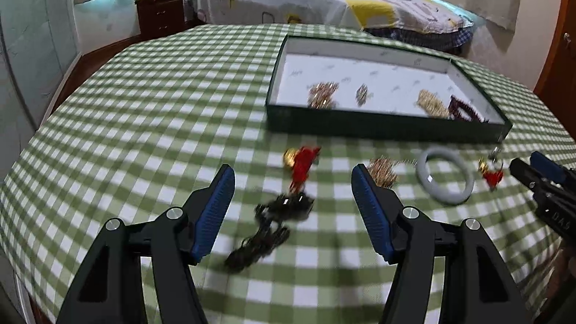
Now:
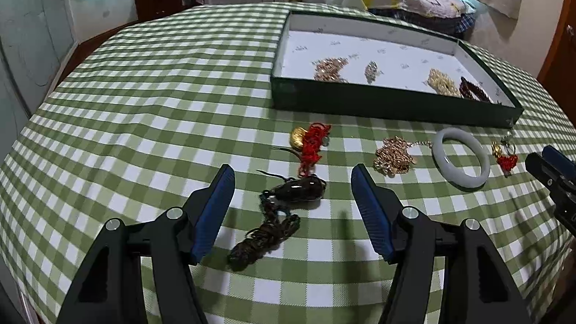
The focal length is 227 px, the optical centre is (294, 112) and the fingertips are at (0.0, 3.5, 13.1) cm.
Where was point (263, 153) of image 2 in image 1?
[259, 171]
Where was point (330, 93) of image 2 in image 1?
[321, 117]
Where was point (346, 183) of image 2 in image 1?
[333, 198]
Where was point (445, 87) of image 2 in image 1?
[433, 107]
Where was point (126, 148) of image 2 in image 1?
[135, 164]
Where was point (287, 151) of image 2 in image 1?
[280, 170]
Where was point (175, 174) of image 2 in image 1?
[180, 188]
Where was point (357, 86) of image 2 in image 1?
[347, 110]
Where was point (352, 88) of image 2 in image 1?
[342, 112]
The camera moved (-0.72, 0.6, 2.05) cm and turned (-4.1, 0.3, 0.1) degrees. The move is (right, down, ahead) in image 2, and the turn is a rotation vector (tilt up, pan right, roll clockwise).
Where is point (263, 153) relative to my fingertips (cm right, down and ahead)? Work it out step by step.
Same point in image 1: (259, 171)
Lens distortion: small
With the camera's turn undone = (259, 171) rotated by (4.1, -0.3, -0.1) degrees = (258, 154)
Shift in x = 258 - 263 = -5 px, too small to triangulate
Depth: about 17.1 cm
Right of the camera = (x - centre x) * depth / focal length = (263 - 294) * 17.1 / 227 = -2.3 cm
Down from the camera = (y - centre y) * depth / focal length = (153 - 112) * 17.1 / 227 = 3.1 cm
From the fingertips = (right, down, depth) - fingertips = (-2.3, 3.1, 17.1) - (0.0, 3.5, 13.1) = (-2.3, -0.4, 4.0) cm
Between the fingers? no
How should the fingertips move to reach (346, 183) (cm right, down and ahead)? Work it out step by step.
Same point in image 1: (333, 198)
Lens distortion: small
With the camera's turn undone = (333, 198) rotated by (4.1, -0.3, -0.1) degrees = (331, 180)
Shift in x = 331 - 346 = -15 px
Pixels from centre = 331 - 294 = 37 px
Depth = (focal length * move right - pixels from centre * move ahead) / shift = (227 * (-0.72) - 37 * 2.05) / (-15) = (-163.44 - 75.85) / (-15) = -239.29 / (-15) = 16.0 cm
Right of the camera: about 3.9 cm
Down from the camera: about 5.3 cm
From the fingertips = (right, down, depth) - fingertips = (3.9, 5.3, 16.0) - (0.0, 3.5, 13.1) = (3.9, 1.8, 2.9) cm
Between the fingers? no
